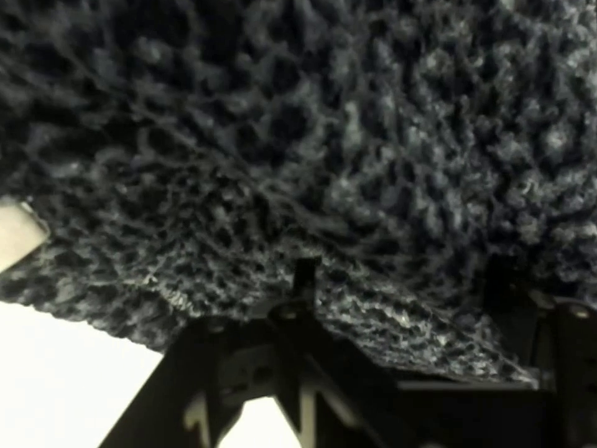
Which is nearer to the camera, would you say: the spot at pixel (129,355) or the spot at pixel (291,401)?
spot at pixel (291,401)

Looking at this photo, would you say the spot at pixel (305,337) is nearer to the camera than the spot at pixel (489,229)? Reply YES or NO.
YES

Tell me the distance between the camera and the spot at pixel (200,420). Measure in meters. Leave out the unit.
0.091

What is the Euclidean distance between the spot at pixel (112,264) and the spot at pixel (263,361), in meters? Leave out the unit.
0.076

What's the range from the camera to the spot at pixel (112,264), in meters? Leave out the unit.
0.163

